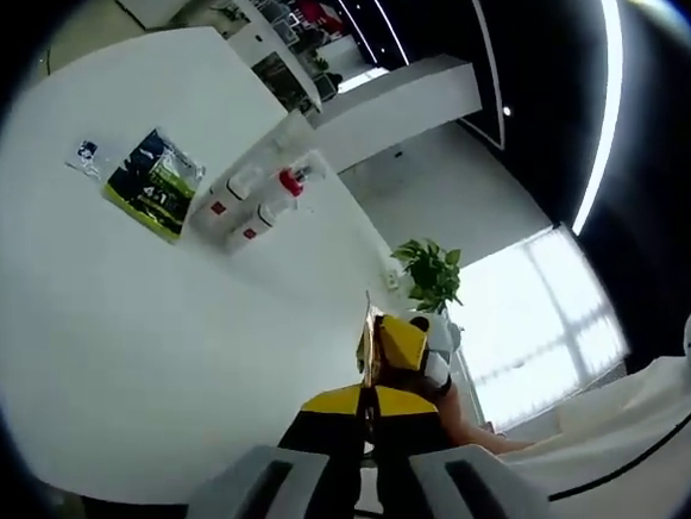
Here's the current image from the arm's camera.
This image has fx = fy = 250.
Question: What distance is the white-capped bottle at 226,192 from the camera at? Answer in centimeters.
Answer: 26.3 centimeters.

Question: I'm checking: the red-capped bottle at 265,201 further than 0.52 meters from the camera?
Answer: No.

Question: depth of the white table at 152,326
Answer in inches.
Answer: 7.1 inches.

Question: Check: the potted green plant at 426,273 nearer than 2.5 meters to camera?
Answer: Yes.

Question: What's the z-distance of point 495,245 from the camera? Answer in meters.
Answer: 2.371 meters.

